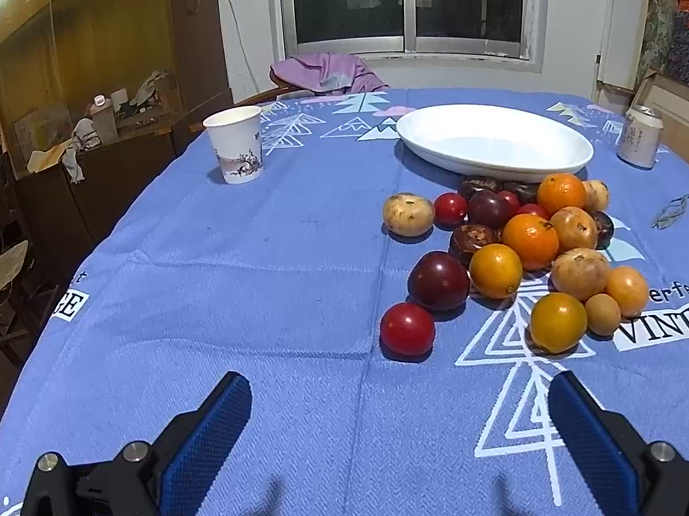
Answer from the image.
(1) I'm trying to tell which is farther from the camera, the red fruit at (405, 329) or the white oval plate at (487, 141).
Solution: The white oval plate
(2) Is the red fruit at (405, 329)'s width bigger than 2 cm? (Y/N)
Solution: Y
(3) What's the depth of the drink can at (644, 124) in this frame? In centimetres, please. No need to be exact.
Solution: 41 cm
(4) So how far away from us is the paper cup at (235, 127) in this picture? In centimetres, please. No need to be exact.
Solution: 36 cm
